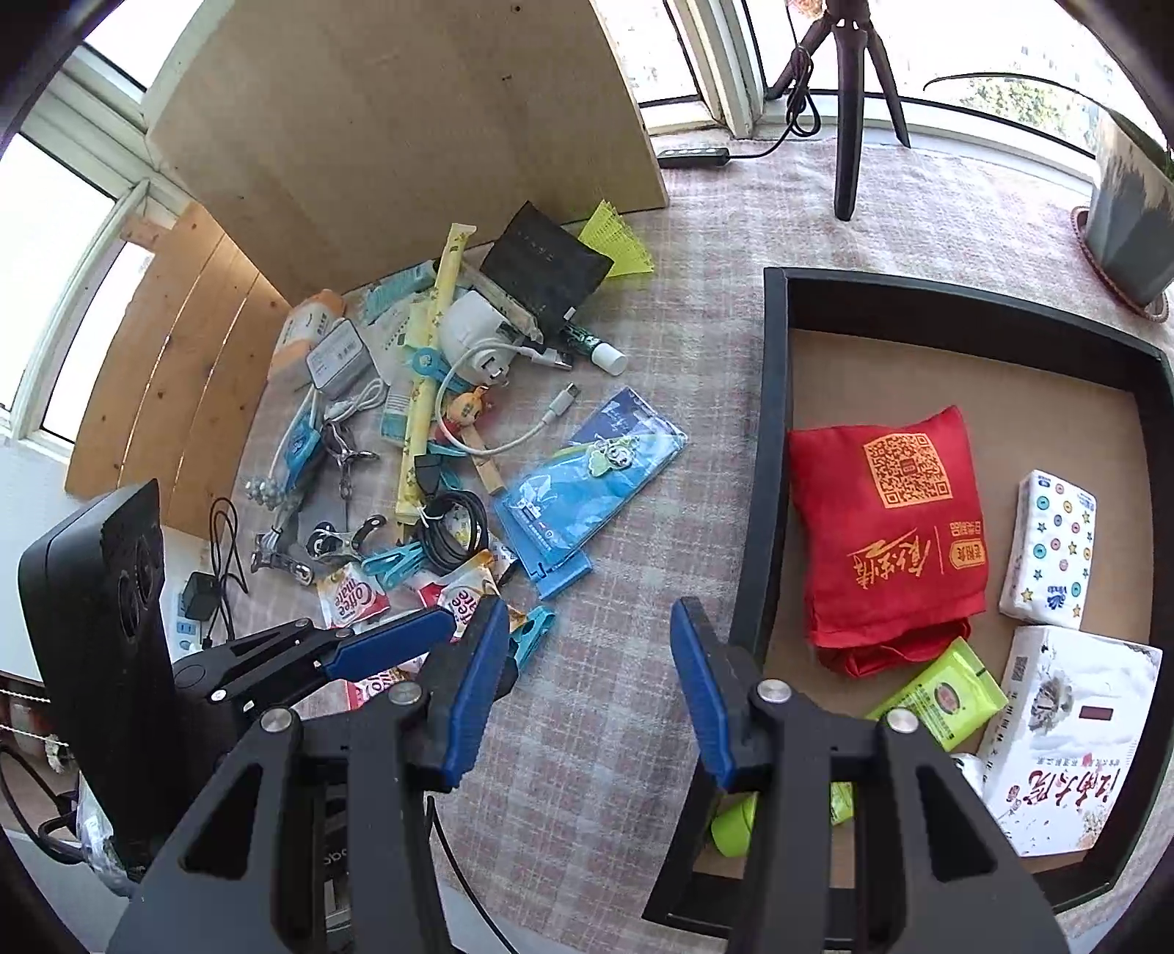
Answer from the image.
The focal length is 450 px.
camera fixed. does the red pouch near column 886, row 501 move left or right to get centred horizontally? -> left
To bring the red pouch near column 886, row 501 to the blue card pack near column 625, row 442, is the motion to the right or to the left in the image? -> left
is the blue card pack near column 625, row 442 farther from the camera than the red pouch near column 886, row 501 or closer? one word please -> farther
